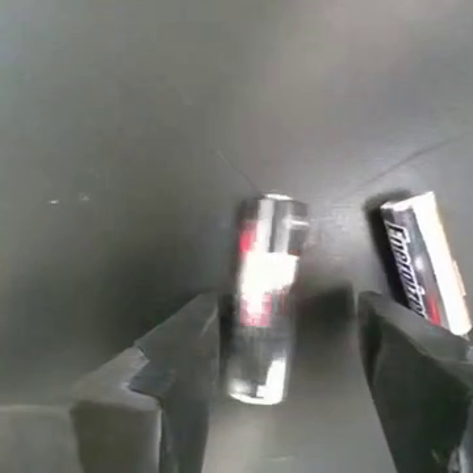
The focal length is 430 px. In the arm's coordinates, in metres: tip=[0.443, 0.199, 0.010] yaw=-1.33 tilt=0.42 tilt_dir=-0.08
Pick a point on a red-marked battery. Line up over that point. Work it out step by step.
Red-marked battery: pixel (260, 296)
Where the gripper would land: (278, 307)
Offset right in the image ≈ -0.005 m
Offset up in the image ≈ 0.003 m
Image right, in the arm's axes = (cos(yaw), sin(yaw)) = (cos(-1.33), sin(-1.33)) = (0.238, -0.971)
Image up, in the arm's axes = (-sin(yaw), cos(yaw)) = (0.971, 0.238)
Move = offset right × image right + offset up × image up = -0.005 × (0.238, -0.971) + 0.003 × (0.971, 0.238) = (0.002, 0.006) m
New position = tip + move = (0.443, 0.199) + (0.002, 0.006) = (0.445, 0.205) m
Distance to move = √(0.002² + 0.006²) = 0.006 m
Lined up to begin with (within 0.02 m)? 0.006 < 0.02, so yes
